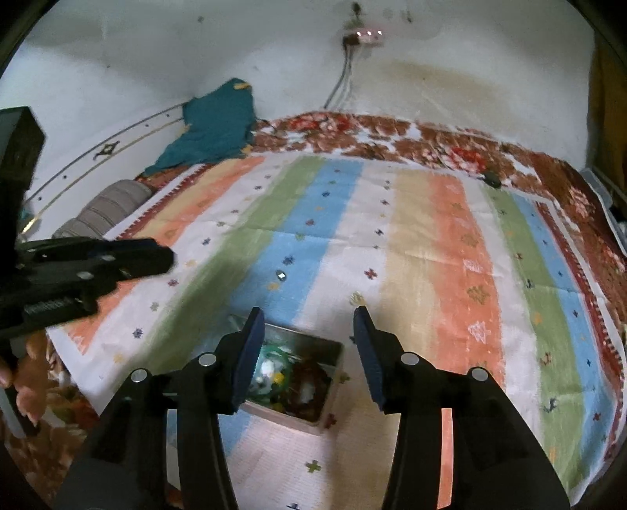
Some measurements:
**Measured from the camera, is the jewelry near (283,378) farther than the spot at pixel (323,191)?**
No.

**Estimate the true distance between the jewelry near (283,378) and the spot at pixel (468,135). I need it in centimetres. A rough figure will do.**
Straight-line distance, the jewelry near (283,378) to the spot at pixel (468,135): 104 centimetres.

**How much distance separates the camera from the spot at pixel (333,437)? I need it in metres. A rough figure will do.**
The spot at pixel (333,437) sits 0.20 metres from the camera.

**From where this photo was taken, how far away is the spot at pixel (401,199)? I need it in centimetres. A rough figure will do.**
From where the picture was taken, the spot at pixel (401,199) is about 53 centimetres away.

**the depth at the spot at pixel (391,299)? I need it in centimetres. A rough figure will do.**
Measured from the camera, the spot at pixel (391,299) is 34 centimetres away.

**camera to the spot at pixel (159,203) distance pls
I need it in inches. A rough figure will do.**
Seen from the camera, the spot at pixel (159,203) lies at a depth of 25 inches.

